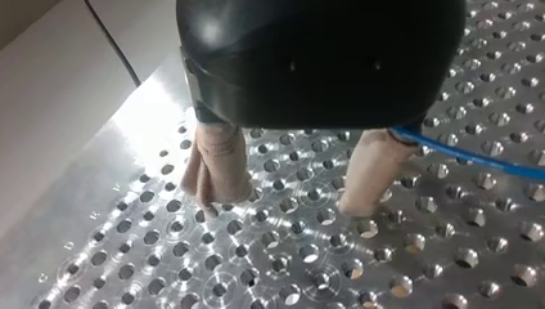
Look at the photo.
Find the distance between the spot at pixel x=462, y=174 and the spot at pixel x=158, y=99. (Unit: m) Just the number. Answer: 0.198
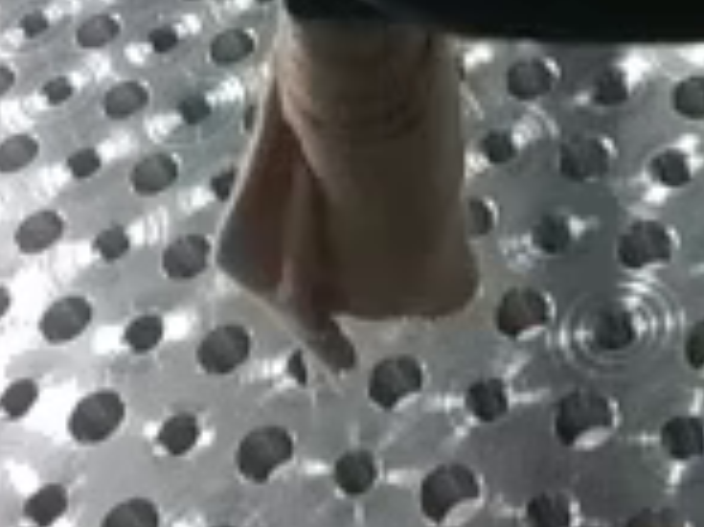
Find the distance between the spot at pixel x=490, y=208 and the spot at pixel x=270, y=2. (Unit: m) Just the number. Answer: 0.069
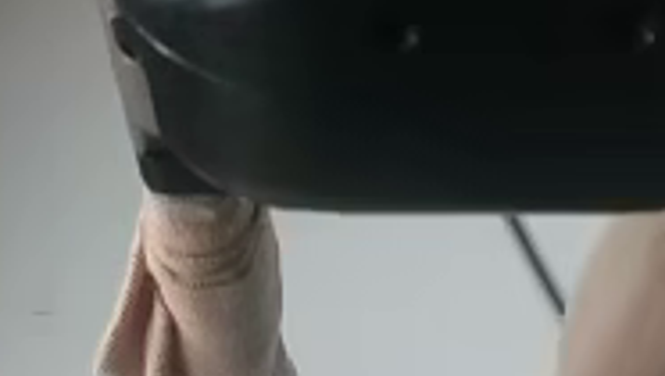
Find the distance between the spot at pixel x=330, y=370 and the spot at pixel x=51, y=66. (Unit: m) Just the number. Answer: 0.696
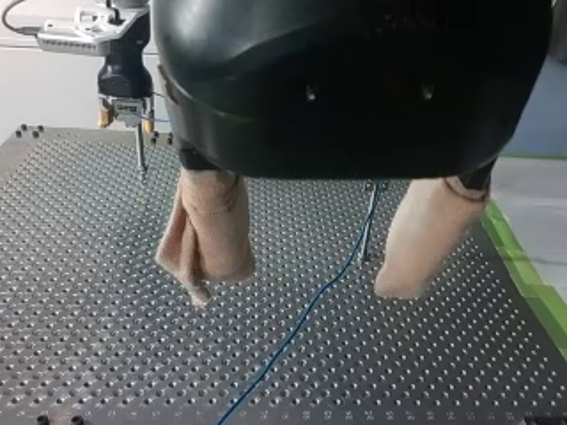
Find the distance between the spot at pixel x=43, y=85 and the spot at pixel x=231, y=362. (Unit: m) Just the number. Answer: 1.113
